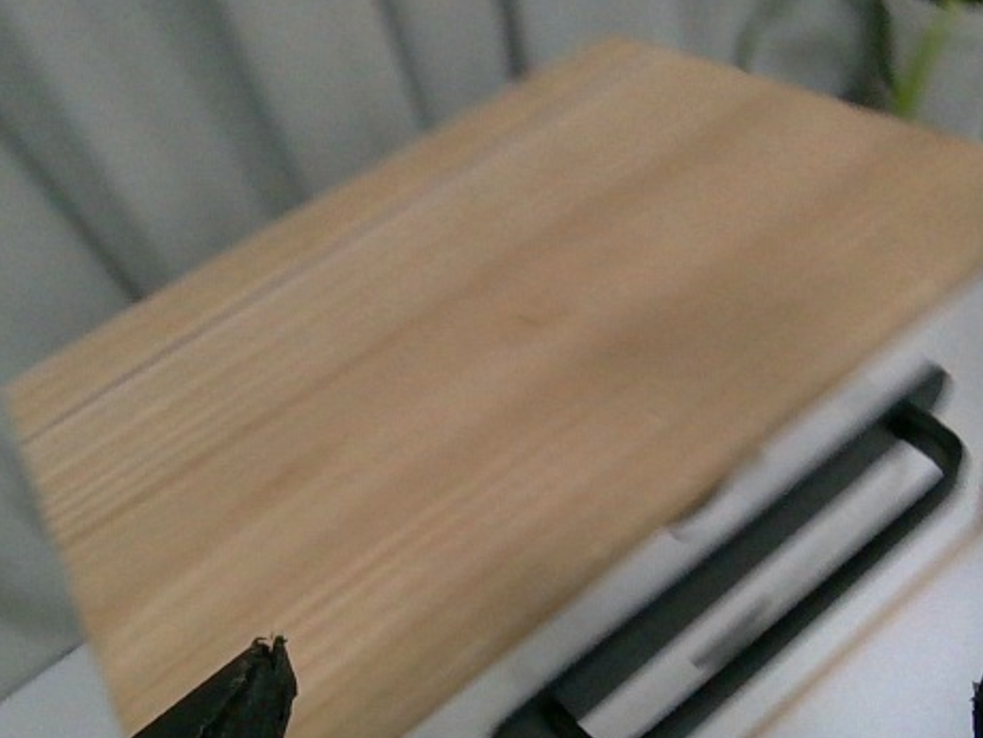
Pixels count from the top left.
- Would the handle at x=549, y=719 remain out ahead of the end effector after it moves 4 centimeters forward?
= Yep
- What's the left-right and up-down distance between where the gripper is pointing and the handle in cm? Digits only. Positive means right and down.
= (-1, +12)
